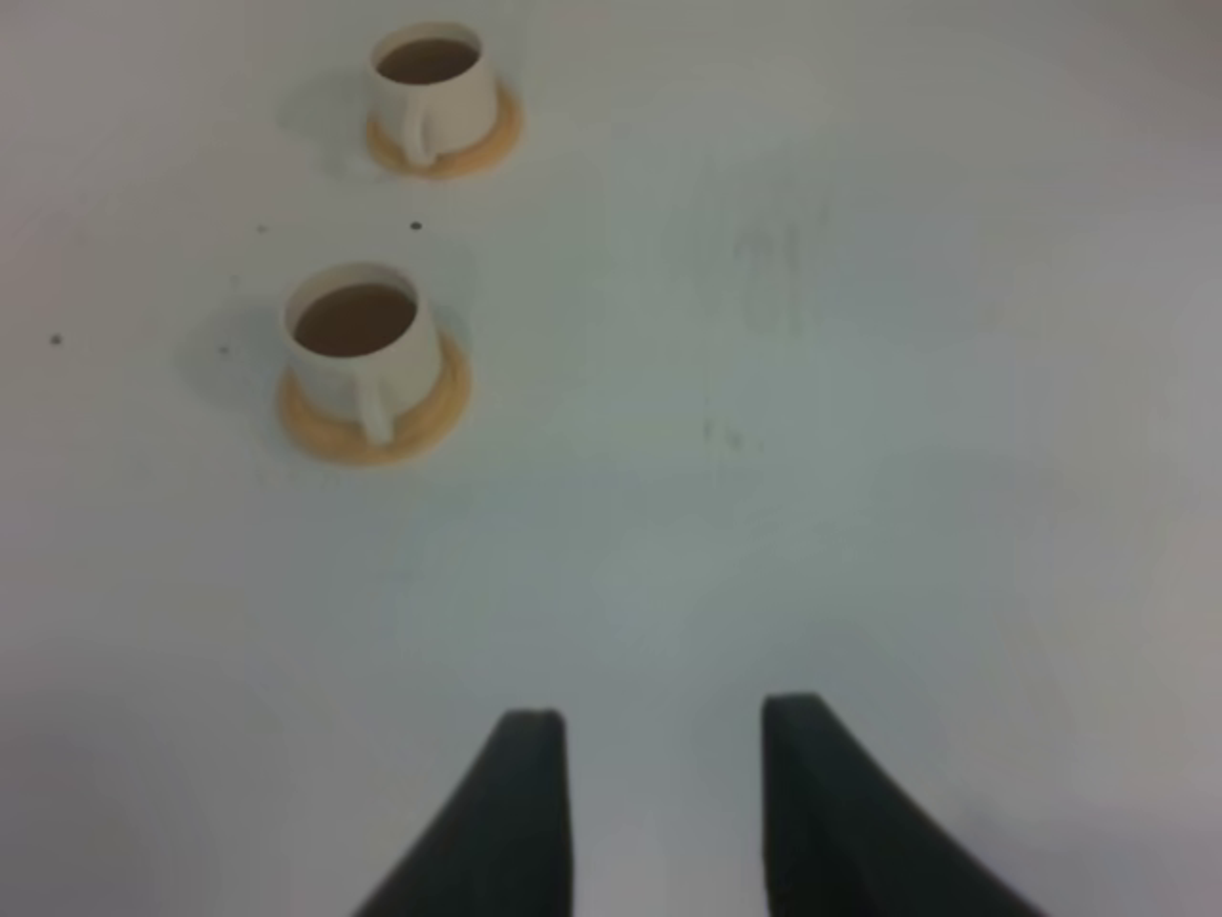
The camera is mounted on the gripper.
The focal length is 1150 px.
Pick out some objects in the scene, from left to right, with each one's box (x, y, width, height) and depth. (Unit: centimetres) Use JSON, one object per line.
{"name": "round wooden coaster", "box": [277, 334, 195, 132], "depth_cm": 48.2}
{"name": "white coffee cup", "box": [281, 264, 162, 181], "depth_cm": 45.5}
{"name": "white coffee cup", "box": [367, 23, 131, 143], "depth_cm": 56.9}
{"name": "round wooden coaster", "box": [367, 84, 158, 96], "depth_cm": 59.7}

